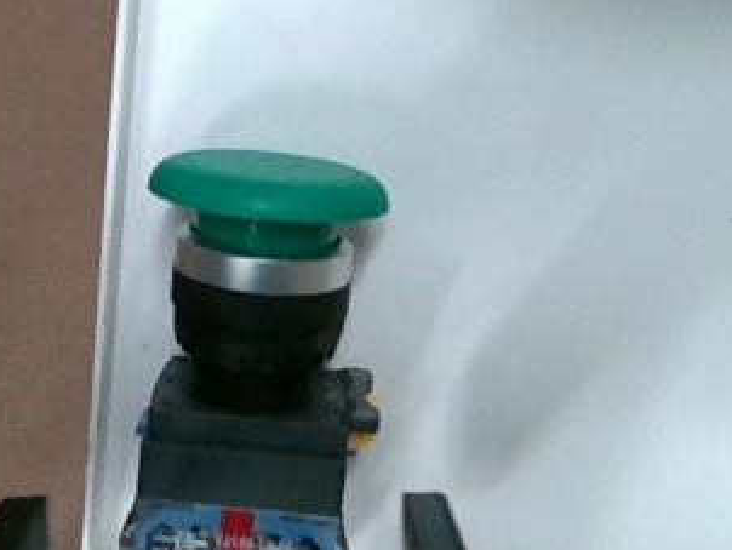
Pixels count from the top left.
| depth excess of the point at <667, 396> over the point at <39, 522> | 0.050 m. |
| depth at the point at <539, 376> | 0.198 m. |
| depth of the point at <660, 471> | 0.203 m. |
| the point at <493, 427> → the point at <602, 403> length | 0.023 m. |
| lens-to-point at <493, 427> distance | 0.200 m. |
